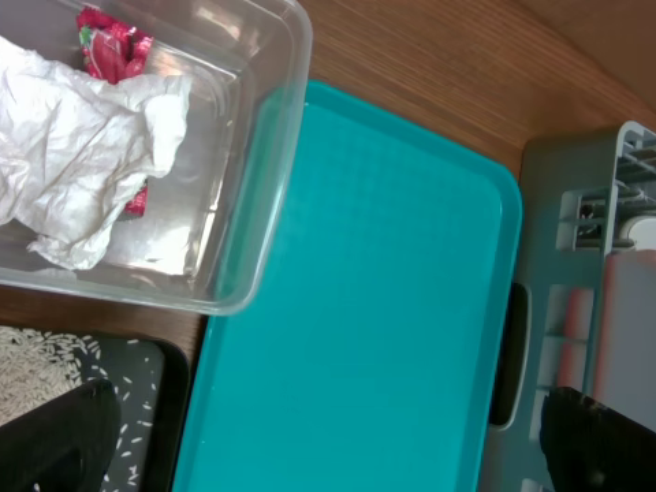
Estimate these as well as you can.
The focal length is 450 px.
* **pixel (528, 416)–pixel (172, 89) distance (cm):** 42.3
* **pixel (21, 335) z distance from camera (cm):** 27.6
* **pixel (89, 424) to pixel (201, 284) straight line (cm):** 24.7
* **pixel (0, 446) camera distance (cm):** 6.4
* **which farther pixel (172, 89) or pixel (528, 416):** pixel (528, 416)
